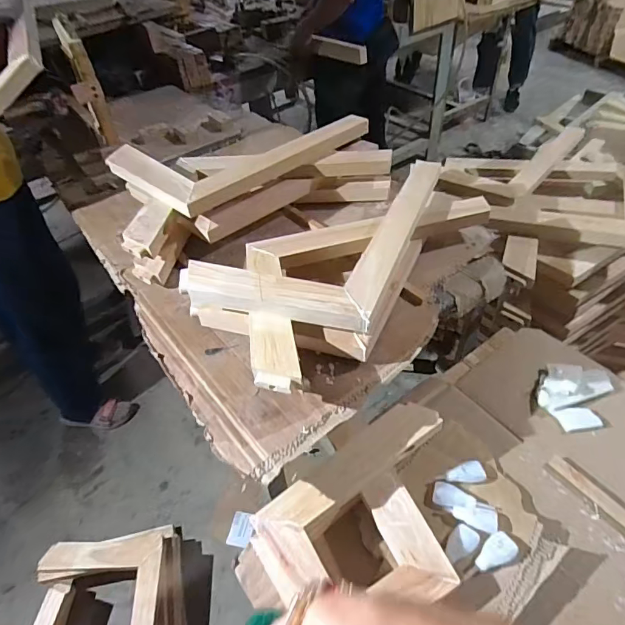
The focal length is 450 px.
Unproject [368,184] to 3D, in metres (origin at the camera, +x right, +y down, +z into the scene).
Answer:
(0.119, -0.272, 0.964)

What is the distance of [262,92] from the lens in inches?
69.16

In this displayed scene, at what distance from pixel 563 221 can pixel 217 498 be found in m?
1.146

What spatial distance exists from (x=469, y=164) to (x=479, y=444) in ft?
2.918

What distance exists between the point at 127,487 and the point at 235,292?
988 mm

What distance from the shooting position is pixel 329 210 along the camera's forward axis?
96.6 cm

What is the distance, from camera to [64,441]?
1.532 metres

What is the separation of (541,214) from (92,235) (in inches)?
38.50

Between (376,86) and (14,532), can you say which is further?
(376,86)

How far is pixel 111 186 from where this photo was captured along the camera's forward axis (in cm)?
108.2

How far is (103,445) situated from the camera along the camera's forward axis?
1.442 metres

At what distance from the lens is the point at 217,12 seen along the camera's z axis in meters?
2.056

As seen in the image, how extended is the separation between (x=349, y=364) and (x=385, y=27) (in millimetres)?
1460

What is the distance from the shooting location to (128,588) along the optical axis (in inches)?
45.22

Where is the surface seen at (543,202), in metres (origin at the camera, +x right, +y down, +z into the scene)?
(0.532, -0.252, 1.044)

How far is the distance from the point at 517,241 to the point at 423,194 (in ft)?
0.875

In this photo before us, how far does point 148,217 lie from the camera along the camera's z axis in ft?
2.749

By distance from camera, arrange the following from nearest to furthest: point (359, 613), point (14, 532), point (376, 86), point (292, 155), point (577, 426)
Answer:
point (359, 613), point (577, 426), point (292, 155), point (14, 532), point (376, 86)

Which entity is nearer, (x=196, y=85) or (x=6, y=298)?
(x=6, y=298)

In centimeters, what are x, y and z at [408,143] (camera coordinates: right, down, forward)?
(53.1, -93.5, 251.5)

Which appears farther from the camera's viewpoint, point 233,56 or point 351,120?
point 233,56

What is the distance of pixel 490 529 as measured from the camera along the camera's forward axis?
62.0 cm

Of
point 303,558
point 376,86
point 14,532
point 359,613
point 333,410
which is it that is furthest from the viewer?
point 376,86
